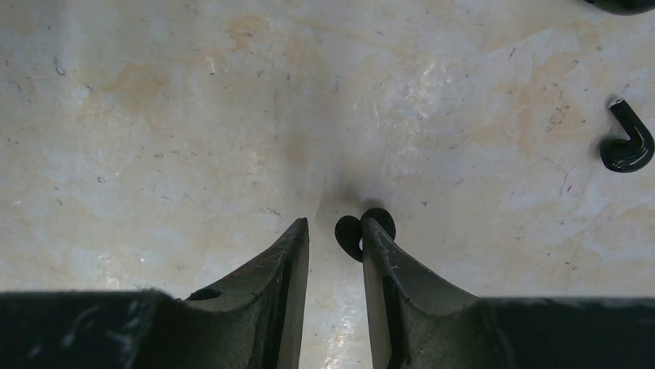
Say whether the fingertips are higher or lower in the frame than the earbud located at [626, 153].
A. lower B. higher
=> A.
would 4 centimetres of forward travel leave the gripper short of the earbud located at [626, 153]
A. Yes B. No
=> B.
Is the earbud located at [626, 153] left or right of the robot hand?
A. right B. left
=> A.
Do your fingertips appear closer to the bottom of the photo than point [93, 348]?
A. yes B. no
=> B.
